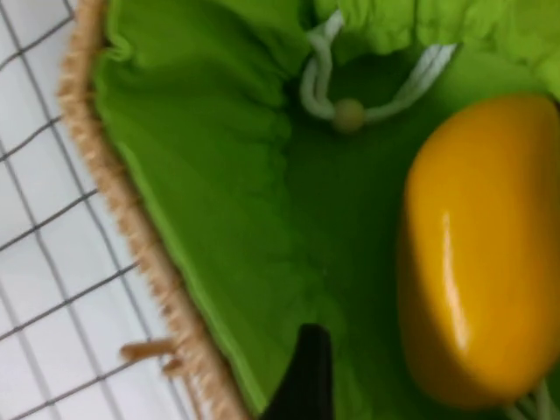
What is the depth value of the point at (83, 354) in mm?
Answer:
About 307 millimetres.
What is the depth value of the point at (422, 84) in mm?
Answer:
About 225 millimetres.
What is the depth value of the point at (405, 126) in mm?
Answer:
About 231 millimetres.
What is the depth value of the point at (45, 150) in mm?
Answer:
About 308 millimetres.
